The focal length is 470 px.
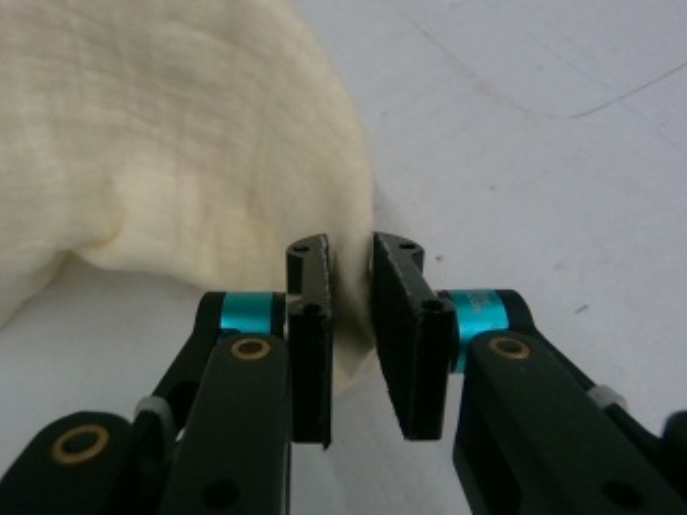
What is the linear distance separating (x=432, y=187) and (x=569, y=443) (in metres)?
0.122

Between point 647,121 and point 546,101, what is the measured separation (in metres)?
0.036

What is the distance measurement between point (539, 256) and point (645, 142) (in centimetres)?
6.7

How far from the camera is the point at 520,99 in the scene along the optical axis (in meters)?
0.187

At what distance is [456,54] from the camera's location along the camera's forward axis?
0.653 ft

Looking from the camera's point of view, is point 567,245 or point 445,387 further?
point 567,245

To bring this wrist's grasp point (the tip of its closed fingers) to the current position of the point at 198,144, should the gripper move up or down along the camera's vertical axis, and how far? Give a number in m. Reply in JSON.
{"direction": "up", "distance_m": 0.038}

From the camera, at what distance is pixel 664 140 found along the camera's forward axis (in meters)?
0.180

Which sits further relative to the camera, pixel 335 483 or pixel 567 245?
pixel 567 245

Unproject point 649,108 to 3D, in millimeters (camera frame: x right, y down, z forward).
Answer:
(116, -57, 187)

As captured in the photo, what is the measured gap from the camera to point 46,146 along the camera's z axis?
113mm

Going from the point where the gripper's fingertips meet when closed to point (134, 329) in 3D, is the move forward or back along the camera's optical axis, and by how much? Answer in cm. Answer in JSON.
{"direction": "forward", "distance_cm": 2.4}

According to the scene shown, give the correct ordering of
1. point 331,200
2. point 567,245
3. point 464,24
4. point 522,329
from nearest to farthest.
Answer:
1. point 522,329
2. point 331,200
3. point 567,245
4. point 464,24

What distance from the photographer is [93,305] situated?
0.140m

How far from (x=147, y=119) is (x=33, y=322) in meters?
0.073

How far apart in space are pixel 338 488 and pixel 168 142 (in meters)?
0.104

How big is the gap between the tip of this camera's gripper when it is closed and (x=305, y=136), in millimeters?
37

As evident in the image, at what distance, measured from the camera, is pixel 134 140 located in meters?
0.126

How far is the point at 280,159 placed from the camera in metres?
0.121

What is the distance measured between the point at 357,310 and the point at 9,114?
0.096m

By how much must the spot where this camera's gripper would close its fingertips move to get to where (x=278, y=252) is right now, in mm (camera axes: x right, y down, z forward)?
(-17, -8, 19)

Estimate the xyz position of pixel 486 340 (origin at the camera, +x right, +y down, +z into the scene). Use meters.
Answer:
(0.021, 0.012, 0.072)

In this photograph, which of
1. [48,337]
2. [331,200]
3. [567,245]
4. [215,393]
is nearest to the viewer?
[215,393]

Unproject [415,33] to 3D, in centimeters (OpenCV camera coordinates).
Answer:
(3.1, -9.7, 20.5)

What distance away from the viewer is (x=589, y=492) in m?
0.047

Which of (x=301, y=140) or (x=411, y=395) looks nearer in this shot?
(x=411, y=395)

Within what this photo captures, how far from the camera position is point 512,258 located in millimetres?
154
